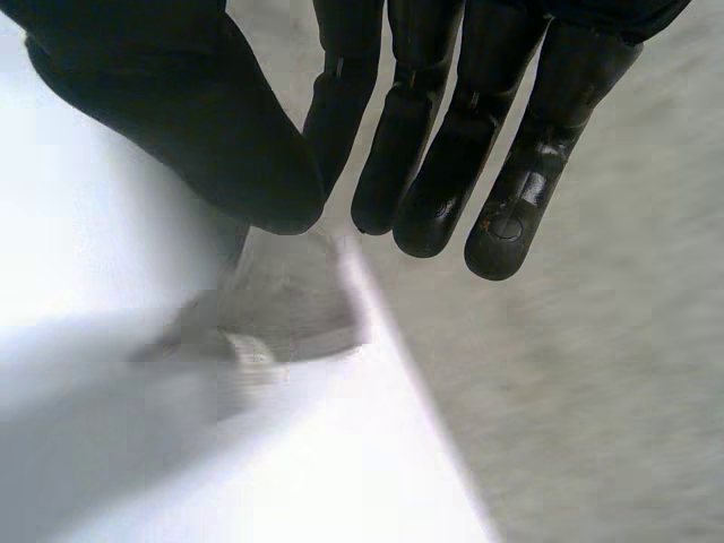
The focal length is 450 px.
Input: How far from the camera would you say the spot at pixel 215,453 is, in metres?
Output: 0.300 m
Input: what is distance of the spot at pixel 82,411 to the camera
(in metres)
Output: 0.242 m
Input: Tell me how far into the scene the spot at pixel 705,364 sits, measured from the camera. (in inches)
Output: 18.6 in
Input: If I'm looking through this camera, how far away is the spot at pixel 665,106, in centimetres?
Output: 48.7 cm
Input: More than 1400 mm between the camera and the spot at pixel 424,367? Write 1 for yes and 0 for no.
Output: 0
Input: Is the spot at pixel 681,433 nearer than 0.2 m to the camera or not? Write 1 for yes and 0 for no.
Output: 0
